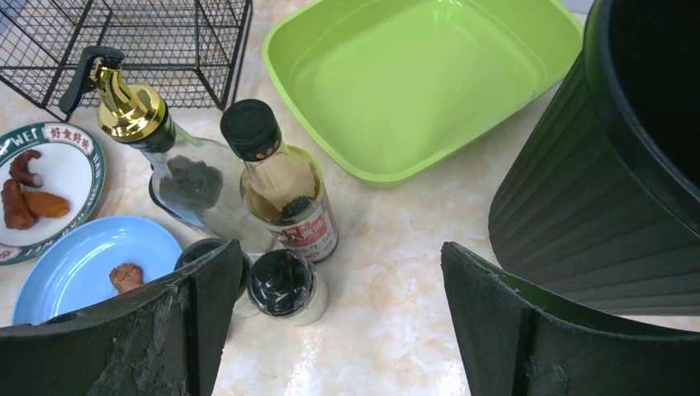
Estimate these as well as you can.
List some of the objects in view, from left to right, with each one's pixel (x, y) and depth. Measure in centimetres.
brown fried chicken piece: [17, 215]; 43.1 cm
brown fried chicken piece: [18, 171]; 46.5 cm
brown fried chicken piece: [40, 204]; 44.6 cm
white plate green rim: [71, 166]; 47.9 cm
blue plate: [73, 274]; 42.1 cm
brown fried chicken piece: [125, 277]; 41.0 cm
black wire basket: [191, 52]; 55.4 cm
glass bottle with black cap: [195, 179]; 24.6 cm
glass bottle with black cap: [281, 184]; 25.0 cm
small jar with black lid: [285, 285]; 29.4 cm
green plastic tray: [389, 89]; 50.4 cm
black trash can: [599, 208]; 21.0 cm

